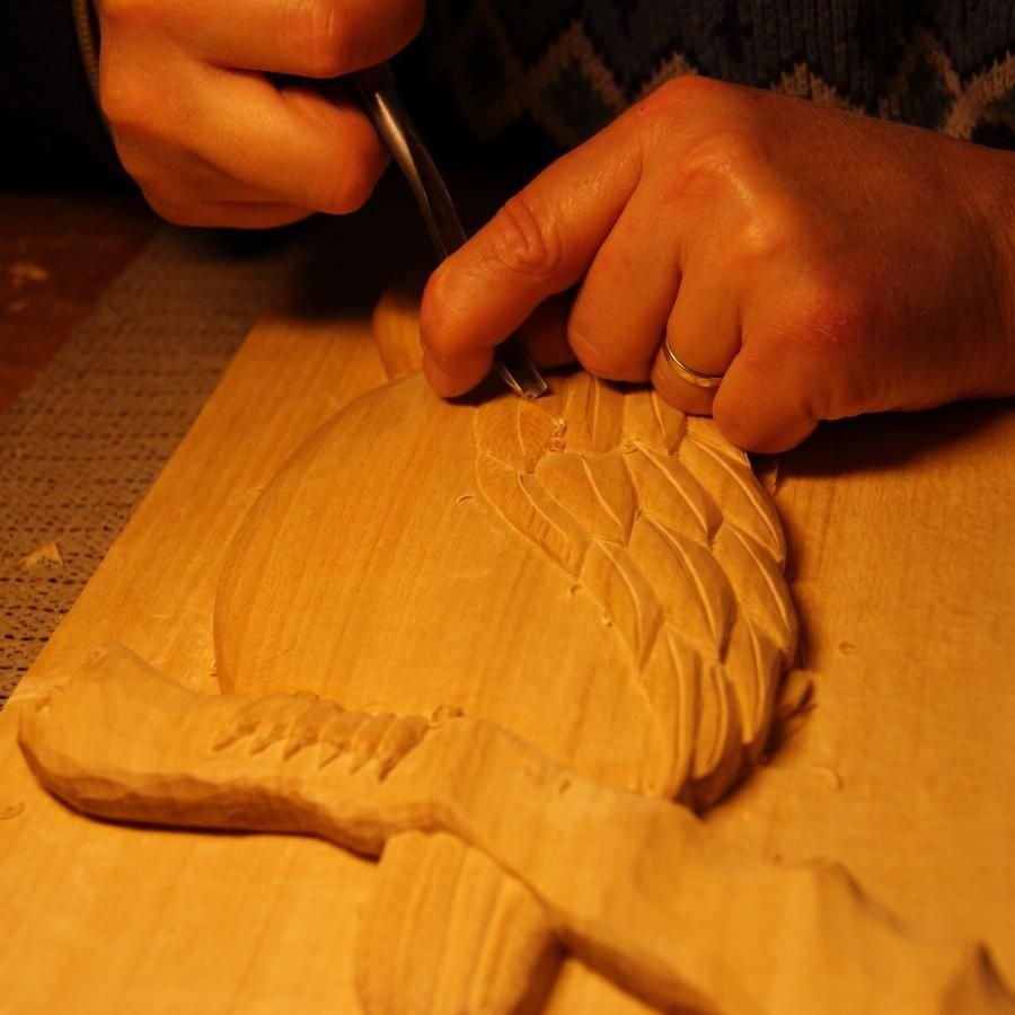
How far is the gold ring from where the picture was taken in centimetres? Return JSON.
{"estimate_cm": 58.6}
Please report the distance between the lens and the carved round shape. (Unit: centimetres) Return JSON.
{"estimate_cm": 54.7}
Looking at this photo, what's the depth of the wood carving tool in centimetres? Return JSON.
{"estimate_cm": 60.8}
